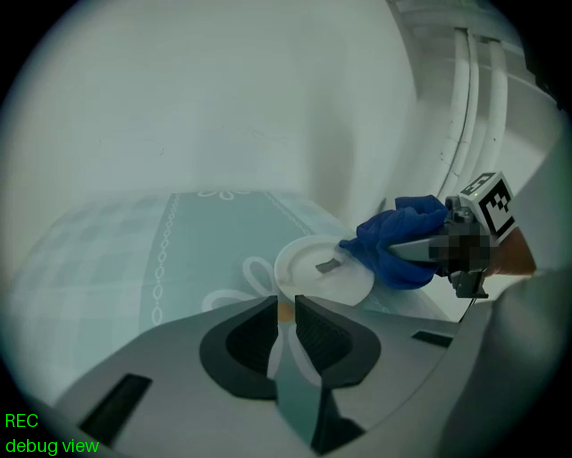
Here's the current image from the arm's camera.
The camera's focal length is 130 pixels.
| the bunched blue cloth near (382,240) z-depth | 165 millimeters |
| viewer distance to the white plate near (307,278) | 173 millimeters |
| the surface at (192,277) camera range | 139 millimeters |
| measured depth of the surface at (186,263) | 151 millimeters |
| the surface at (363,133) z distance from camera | 466 millimeters |
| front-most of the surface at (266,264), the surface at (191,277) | the surface at (191,277) |
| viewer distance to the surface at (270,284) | 158 millimeters |
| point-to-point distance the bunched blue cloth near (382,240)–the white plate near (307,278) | 116 millimeters |
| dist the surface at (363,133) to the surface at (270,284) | 675 millimeters |
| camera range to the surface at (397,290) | 177 millimeters |
